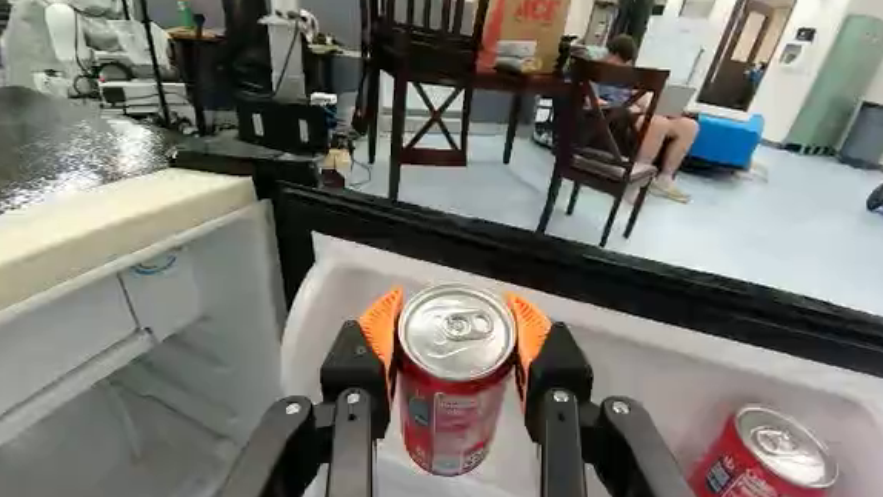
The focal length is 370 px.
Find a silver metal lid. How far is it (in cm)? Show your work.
Position in the image: (454, 328)
Edge pixels: (399, 332), (514, 332)
Size in pixels = 514 − 399 = 115 px
Real size ≈ 5.3 cm
Distance = focal length × real size / size in pixels = 370 × 5.3 / 115 = 17.1 cm
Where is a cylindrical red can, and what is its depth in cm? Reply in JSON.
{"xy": [765, 471], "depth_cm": 20.4}
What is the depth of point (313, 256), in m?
0.281
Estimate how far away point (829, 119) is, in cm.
461.9
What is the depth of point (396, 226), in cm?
25.3
